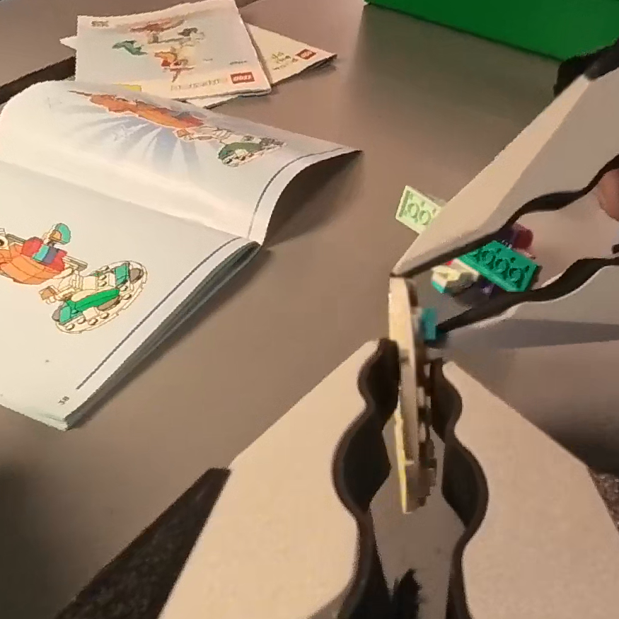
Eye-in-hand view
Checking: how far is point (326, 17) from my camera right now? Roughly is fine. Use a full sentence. The distance between the camera and point (326, 17) comes out to 576 millimetres.
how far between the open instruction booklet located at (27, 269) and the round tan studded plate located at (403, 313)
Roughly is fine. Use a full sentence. The distance separating the open instruction booklet located at (27, 269) and the round tan studded plate located at (403, 313) is roughly 207 millimetres.
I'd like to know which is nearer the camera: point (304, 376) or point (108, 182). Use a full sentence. In this photo, of point (304, 376) and point (108, 182), the one closer to the camera is point (304, 376).
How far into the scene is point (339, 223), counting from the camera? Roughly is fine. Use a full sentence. Looking through the camera, point (339, 223) is about 315 millimetres away.
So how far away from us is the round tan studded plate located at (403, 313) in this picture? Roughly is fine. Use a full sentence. The depth of the round tan studded plate located at (403, 313) is 136 millimetres.
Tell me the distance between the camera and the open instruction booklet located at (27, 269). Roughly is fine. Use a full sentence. Looking through the camera, the open instruction booklet located at (27, 269) is about 285 millimetres away.
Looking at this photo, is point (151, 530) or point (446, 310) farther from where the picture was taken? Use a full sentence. Between point (151, 530) and point (446, 310), the greater distance from the camera belongs to point (446, 310).
